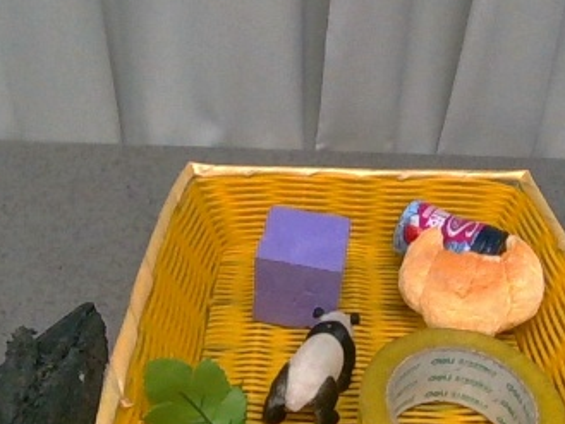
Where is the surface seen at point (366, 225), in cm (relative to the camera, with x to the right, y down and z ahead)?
(7.0, 1.1, 56.6)

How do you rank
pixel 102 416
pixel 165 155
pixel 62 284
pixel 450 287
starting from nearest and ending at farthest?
1. pixel 102 416
2. pixel 450 287
3. pixel 62 284
4. pixel 165 155

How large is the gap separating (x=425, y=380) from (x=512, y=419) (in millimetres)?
55

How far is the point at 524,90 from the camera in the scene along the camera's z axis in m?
0.662

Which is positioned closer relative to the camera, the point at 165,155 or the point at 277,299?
the point at 277,299

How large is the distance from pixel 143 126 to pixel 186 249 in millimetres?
248

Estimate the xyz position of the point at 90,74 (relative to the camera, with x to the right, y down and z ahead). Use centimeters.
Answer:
(-18.5, -13.2, 66.9)

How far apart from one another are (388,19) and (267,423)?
1.240 ft

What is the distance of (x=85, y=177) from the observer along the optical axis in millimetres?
665

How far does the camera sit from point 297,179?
1.830ft

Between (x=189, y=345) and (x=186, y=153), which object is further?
(x=186, y=153)

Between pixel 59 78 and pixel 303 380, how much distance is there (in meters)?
0.419

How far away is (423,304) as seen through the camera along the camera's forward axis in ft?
1.504

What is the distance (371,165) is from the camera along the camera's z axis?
2.276 ft

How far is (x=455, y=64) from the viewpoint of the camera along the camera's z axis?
65.7 cm

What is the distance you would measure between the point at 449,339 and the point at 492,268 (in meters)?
0.071

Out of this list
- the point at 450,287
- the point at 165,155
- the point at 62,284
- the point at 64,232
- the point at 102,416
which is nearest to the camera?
the point at 102,416

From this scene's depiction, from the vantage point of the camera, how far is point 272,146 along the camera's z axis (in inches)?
28.05

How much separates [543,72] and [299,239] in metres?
0.339

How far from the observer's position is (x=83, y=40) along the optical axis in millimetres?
648

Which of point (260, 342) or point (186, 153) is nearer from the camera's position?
point (260, 342)

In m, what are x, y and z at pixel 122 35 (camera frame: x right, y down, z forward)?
(-0.153, -0.170, 0.664)

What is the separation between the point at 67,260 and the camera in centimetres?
56.0
